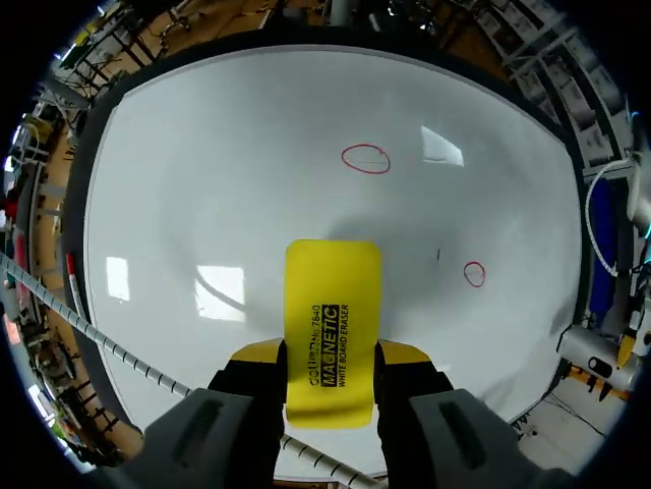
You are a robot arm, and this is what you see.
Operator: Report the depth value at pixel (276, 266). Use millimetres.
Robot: 169 millimetres
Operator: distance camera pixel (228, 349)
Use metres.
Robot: 0.166 metres
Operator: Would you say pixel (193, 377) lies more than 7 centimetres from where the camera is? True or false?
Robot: true
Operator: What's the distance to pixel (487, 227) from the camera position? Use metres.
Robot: 0.182 metres
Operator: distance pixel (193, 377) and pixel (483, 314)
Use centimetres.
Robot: 32.1 centimetres
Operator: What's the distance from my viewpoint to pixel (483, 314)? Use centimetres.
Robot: 18.4 centimetres
